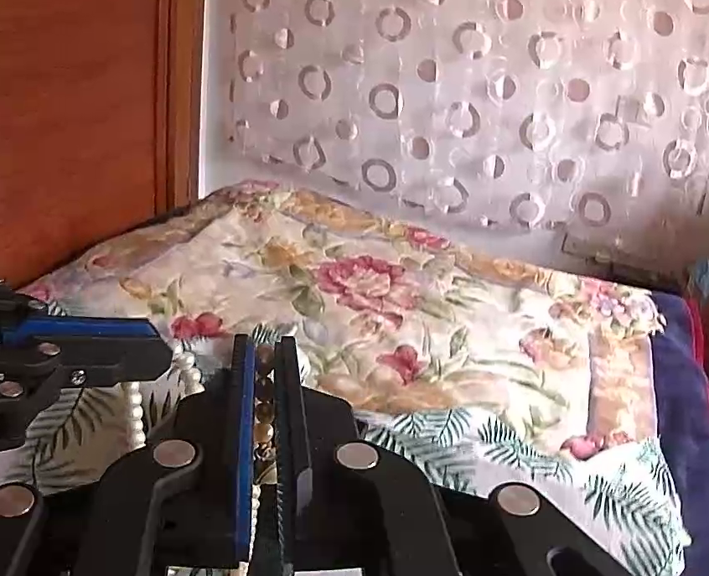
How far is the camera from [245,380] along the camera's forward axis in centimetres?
10.3

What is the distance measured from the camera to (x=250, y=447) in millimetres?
86

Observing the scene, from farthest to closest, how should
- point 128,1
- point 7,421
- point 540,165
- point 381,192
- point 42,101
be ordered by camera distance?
point 381,192 → point 540,165 → point 128,1 → point 42,101 → point 7,421

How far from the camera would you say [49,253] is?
1.076 metres

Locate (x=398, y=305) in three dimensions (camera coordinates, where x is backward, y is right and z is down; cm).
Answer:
(-118.7, 10.2, 4.1)

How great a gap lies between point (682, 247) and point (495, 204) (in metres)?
0.855

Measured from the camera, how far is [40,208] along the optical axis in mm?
1008

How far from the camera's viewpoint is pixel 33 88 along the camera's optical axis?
876 mm

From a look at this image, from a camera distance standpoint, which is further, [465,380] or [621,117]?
[621,117]

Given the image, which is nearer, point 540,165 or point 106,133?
point 106,133

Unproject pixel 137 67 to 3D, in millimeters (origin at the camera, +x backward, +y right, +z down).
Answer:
(-1166, -552, -570)

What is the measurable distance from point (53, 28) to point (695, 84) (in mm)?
2131

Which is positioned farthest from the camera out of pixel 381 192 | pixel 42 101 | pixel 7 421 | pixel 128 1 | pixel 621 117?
pixel 381 192

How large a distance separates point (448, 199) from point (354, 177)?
1.411ft

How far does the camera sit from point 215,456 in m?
0.083

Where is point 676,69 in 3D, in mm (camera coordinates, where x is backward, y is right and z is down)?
(-1581, 1290, -769)

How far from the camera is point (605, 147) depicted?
6.004 feet

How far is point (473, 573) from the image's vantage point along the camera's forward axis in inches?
2.89

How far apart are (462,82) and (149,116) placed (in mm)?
1238

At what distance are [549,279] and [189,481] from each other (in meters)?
1.410

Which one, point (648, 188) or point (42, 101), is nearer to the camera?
point (42, 101)

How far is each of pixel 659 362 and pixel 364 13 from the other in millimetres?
1682

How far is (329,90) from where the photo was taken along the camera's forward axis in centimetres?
210.3
